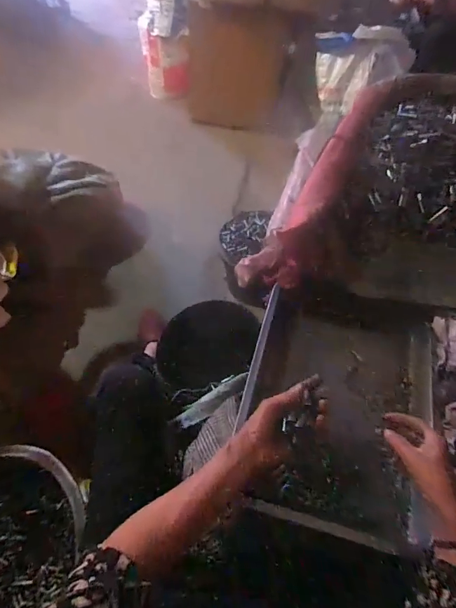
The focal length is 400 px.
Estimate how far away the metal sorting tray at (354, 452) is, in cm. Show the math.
Opposite edges: (275, 286), (414, 553)
Physical size ≈ 45.9 cm
Size in pixels = sqrt((414 - 275)^2 + (553 - 286)^2) = 301 px
Depth = focal length * physical size / size in pixels = 400 * 45.9 / 301 = 61.0 cm
